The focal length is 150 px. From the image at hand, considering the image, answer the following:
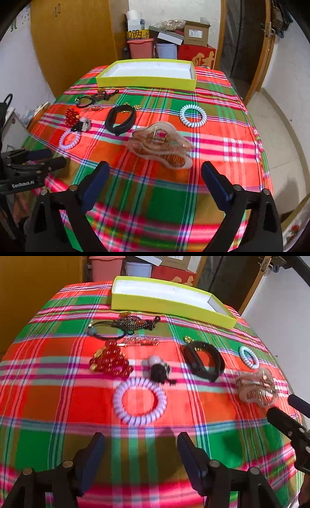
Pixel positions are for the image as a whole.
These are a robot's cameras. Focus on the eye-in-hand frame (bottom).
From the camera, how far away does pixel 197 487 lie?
2.66 inches

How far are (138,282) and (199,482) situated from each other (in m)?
0.42

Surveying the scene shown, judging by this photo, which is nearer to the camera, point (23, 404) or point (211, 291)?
point (23, 404)

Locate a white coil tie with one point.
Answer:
(249, 357)

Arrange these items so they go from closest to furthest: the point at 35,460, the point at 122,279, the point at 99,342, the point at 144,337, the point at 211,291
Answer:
the point at 35,460
the point at 99,342
the point at 144,337
the point at 122,279
the point at 211,291

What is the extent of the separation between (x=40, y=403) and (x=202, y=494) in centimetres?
16.3

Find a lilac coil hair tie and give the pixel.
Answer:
(139,404)

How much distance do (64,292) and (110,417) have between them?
0.37 meters

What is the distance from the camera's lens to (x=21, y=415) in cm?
10.3

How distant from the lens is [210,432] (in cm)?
14.4

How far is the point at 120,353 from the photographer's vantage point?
0.16 metres

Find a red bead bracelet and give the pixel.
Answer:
(111,362)

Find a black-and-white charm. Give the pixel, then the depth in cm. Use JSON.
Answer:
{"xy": [159, 370], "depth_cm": 15.3}

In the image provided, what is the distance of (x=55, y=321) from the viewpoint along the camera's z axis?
19.9 cm

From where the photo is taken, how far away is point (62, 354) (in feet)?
0.52

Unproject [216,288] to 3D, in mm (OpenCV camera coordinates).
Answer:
(838, -1251, 1546)

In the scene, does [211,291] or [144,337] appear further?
[211,291]

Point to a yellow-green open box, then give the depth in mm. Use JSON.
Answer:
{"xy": [167, 301], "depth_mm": 243}

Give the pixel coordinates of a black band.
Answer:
(203, 361)

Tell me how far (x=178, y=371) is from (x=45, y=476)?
0.570ft

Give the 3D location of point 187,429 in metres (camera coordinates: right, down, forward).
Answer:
(0.034, 0.047, 0.141)

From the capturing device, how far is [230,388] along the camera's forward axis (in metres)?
0.19

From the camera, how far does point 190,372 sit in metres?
0.19
